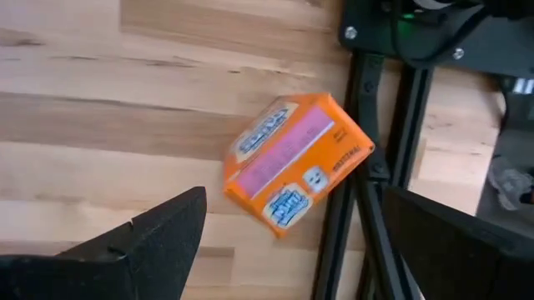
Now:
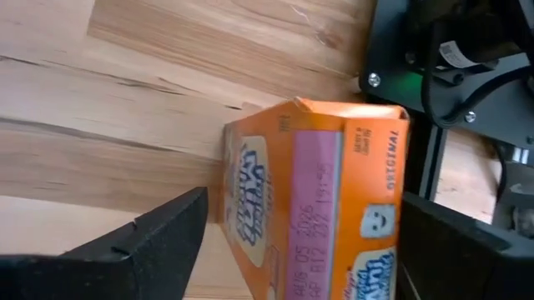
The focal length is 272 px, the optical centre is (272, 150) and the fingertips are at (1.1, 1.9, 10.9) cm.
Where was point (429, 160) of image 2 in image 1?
[412, 103]
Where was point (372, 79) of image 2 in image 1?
[348, 32]
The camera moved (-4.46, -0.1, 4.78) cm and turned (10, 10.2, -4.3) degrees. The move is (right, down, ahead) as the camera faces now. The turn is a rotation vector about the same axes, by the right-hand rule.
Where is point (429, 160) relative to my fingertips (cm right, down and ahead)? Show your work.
Same point in image 1: (412, 103)
Lens distortion: small
With the camera's turn undone = (412, 103) rotated by (-10, -10.2, 4.3) degrees = (355, 161)
Parallax in x = 355 - 429 = -74 px
Pixels from centre = 355 - 272 = 83 px
Depth = (focal length * move right - pixels from centre * move ahead) / parallax = (272 * (-4.46) - 83 * 4.78) / (-74) = (-1213.12 - 396.74) / (-74) = -1609.86 / (-74) = 21.8 cm
Right of the camera = (x - centre x) * depth / focal length = (429 - 272) * 21.8 / 272 = 12.6 cm
Down from the camera = (y - centre y) * depth / focal length = (160 - 150) * 21.8 / 272 = 0.8 cm
Offset = (right, down, depth) - fingertips = (12.6, 0.8, 21.8) - (1.1, 1.9, 10.9) = (11.5, -1.1, 10.9) cm
Between the fingers? no
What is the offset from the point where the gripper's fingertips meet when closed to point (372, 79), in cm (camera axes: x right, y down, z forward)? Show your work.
Same point in image 1: (348, 32)
Lens distortion: small
With the camera's turn undone = (348, 32) rotated by (-10, -10.2, 4.3) degrees = (301, 92)
Parallax in x = 301 - 372 = -71 px
Pixels from centre = 301 - 272 = 29 px
Depth = (focal length * move right - pixels from centre * move ahead) / parallax = (272 * (-4.46) - 29 * 4.78) / (-71) = (-1213.12 - 138.62) / (-71) = -1351.74 / (-71) = 19.0 cm
Right of the camera = (x - centre x) * depth / focal length = (372 - 272) * 19.0 / 272 = 7.0 cm
Down from the camera = (y - centre y) * depth / focal length = (79 - 150) * 19.0 / 272 = -5.0 cm
Offset = (right, down, depth) - fingertips = (7.0, -5.0, 19.0) - (1.1, 1.9, 10.9) = (5.9, -6.9, 8.1) cm
Between the fingers? no
